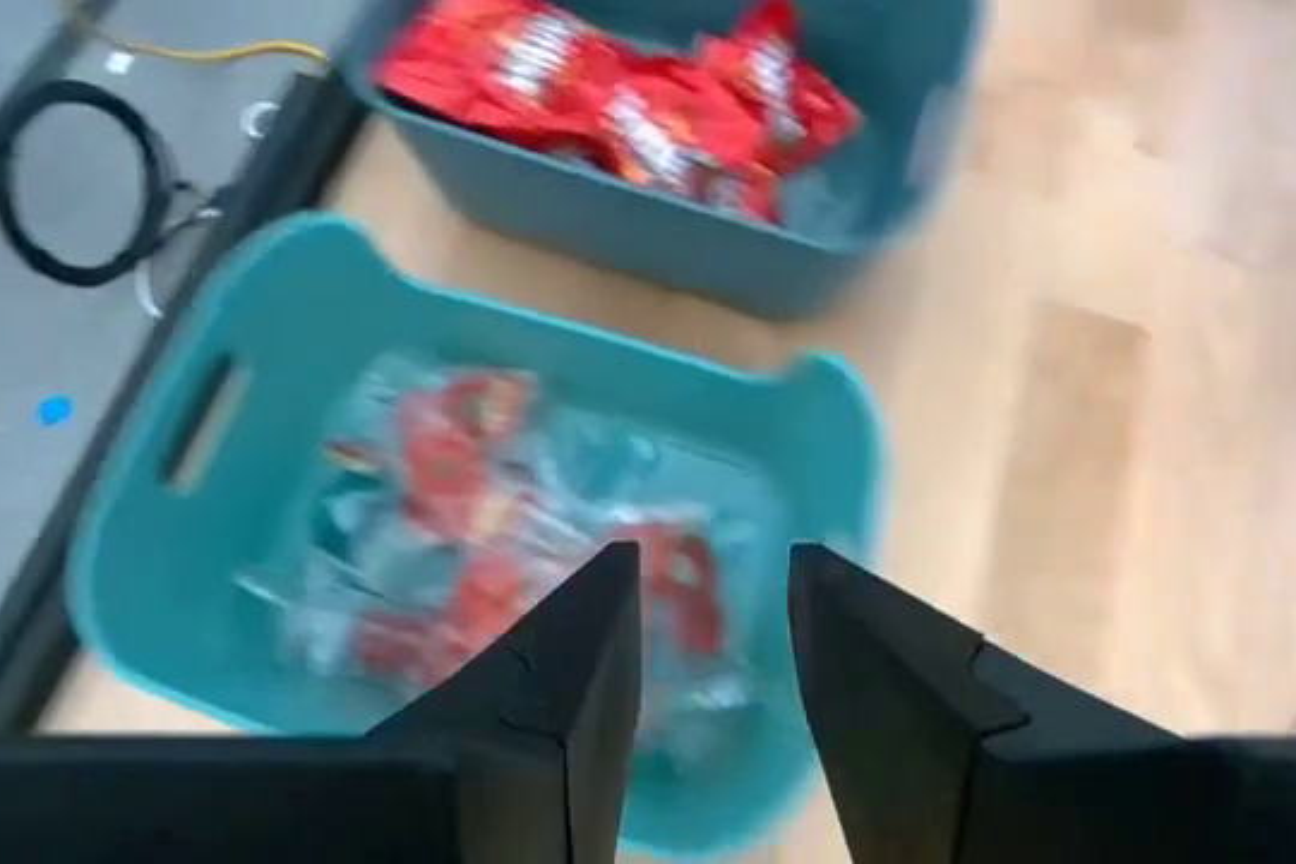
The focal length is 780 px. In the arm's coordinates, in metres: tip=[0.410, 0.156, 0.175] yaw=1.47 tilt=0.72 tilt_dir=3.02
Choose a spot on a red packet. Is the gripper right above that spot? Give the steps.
Red packet: pixel (752, 58)
Spot straight below the gripper: (686, 669)
Error right in the image ≈ 0.029 m
Error up in the image ≈ 0.233 m
Image right, in the arm's axes = (cos(yaw), sin(yaw)) = (cos(1.47), sin(1.47)) = (0.101, 0.995)
Image up, in the arm's axes = (-sin(yaw), cos(yaw)) = (-0.995, 0.101)
Move = error right × image right + error up × image up = 0.029 × (0.101, 0.995) + 0.233 × (-0.995, 0.101) = (-0.229, 0.052) m
New position = tip + move = (0.410, 0.156) + (-0.229, 0.052) = (0.181, 0.208) m
Length of the move = √((-0.229)² + 0.052²) = 0.235 m
Lined up (within 0.02 m)? 0.235 ≥ 0.02, so no
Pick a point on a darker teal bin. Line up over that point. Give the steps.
Darker teal bin: pixel (884, 46)
Spot straight below the gripper: (686, 669)
Error right in the image ≈ 0.082 m
Error up in the image ≈ 0.239 m
Image right, in the arm's axes = (cos(yaw), sin(yaw)) = (cos(1.47), sin(1.47)) = (0.101, 0.995)
Image up, in the arm's axes = (-sin(yaw), cos(yaw)) = (-0.995, 0.101)
Move = error right × image right + error up × image up = 0.082 × (0.101, 0.995) + 0.239 × (-0.995, 0.101) = (-0.230, 0.106) m
New position = tip + move = (0.410, 0.156) + (-0.230, 0.106) = (0.180, 0.262) m
Length of the move = √((-0.230)² + 0.106²) = 0.253 m
Lined up already (within 0.02 m)? 0.253 ≥ 0.02, so no
